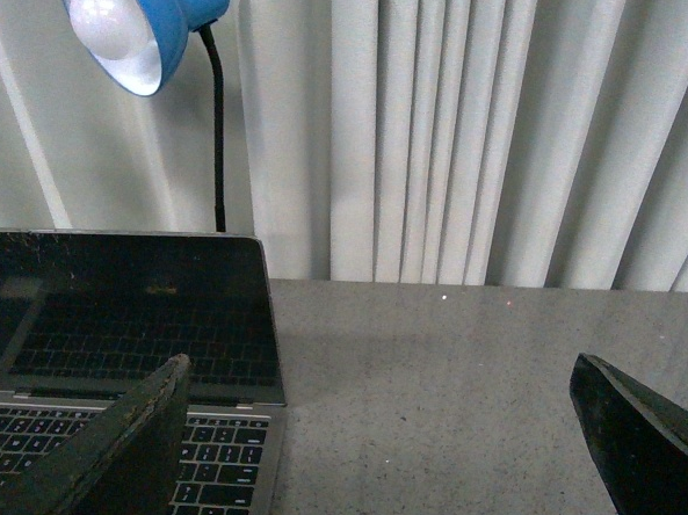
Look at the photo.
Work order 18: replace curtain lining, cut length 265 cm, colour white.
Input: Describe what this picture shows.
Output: An open laptop sits on the left of a grey surface with a blue lamp above it, a pale curtain behind, and dark gripper fingers at the lower edges.
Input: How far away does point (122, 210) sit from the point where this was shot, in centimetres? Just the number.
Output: 63.9
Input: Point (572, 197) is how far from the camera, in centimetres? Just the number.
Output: 58.9
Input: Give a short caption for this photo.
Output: Open laptop beneath a blue lamp
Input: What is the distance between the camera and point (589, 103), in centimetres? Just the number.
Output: 49.4
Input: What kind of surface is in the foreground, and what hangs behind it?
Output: It is a plain grey, speckled surface with a pale curtain hanging behind it.
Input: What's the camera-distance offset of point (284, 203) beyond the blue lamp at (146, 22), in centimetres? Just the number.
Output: 23.2
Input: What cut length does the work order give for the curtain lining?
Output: The work order gives a cut length of 265 cm.
